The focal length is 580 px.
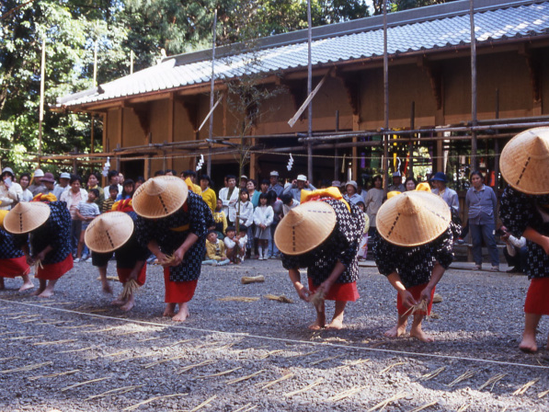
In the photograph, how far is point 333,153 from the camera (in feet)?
47.8

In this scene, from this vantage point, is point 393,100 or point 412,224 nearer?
point 412,224

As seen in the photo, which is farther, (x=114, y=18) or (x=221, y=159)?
(x=114, y=18)

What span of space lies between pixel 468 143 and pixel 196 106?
7.54 metres

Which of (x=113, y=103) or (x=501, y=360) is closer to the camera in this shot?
(x=501, y=360)

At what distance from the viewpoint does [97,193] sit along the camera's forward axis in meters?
11.3

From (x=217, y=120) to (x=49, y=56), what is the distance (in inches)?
306

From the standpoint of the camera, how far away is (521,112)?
35.0 ft

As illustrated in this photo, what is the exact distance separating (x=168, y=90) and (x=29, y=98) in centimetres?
826

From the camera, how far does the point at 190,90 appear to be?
14522 millimetres

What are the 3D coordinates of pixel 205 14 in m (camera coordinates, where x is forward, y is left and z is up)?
(25.09, 2.98, 8.29)

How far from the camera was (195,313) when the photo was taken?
5781mm

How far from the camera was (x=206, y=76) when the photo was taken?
1472cm

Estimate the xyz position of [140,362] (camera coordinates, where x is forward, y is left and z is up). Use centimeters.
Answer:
(384, 89, -104)

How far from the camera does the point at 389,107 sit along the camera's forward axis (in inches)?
484

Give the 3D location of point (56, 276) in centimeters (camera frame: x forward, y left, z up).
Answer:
(684, 256, -83)

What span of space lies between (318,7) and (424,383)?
22846 millimetres

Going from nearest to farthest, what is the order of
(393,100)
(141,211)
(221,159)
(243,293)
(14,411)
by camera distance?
(14,411) < (141,211) < (243,293) < (393,100) < (221,159)

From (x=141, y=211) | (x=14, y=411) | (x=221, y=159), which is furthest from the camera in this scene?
(x=221, y=159)

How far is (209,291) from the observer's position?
7438 millimetres

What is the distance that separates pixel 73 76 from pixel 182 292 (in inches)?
666

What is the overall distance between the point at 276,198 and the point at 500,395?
8.80 m

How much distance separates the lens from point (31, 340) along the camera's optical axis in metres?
4.50
